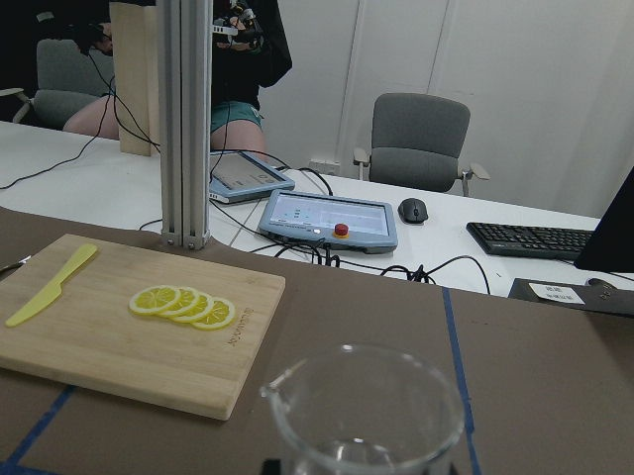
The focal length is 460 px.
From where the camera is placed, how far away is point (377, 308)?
2.055ft

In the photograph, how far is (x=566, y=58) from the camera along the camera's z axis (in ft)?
7.421

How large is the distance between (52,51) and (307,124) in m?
1.308

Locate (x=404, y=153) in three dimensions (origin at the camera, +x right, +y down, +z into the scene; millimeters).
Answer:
(399, -380, 2116)

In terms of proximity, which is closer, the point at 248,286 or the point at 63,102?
the point at 248,286

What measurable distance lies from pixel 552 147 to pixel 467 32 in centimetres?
77.8

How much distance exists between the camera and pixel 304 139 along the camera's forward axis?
2576 millimetres

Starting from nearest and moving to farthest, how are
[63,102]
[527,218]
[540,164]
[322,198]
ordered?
1. [322,198]
2. [527,218]
3. [63,102]
4. [540,164]

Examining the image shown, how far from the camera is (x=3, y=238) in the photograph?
2.177ft

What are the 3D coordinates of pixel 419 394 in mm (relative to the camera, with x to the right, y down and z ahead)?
(30, 47, 136)

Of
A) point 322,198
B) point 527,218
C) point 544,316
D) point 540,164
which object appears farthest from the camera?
point 540,164

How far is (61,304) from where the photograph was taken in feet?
1.728

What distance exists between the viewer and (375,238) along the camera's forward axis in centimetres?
96.9

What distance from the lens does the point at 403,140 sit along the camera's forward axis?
2.125 m

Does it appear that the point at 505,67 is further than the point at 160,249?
Yes

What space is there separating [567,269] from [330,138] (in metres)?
1.729

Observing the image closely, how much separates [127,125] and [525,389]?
119.9cm

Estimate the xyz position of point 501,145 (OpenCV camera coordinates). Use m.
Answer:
(0.998, -0.490, 2.491)

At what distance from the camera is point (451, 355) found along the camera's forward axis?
22.03 inches

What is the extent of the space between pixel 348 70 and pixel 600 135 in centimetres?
131.5

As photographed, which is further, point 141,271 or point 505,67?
point 505,67

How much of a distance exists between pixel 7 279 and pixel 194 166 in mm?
266

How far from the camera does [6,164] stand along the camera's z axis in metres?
1.150
